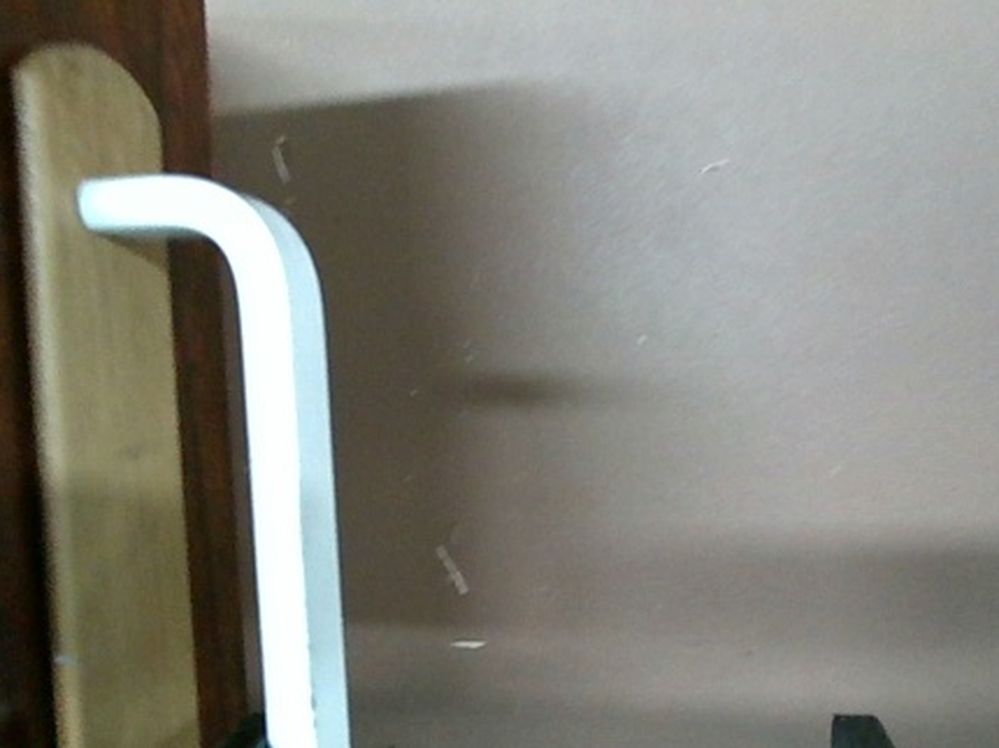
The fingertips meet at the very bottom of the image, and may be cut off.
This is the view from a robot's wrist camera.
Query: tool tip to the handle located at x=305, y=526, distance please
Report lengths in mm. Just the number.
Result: 66
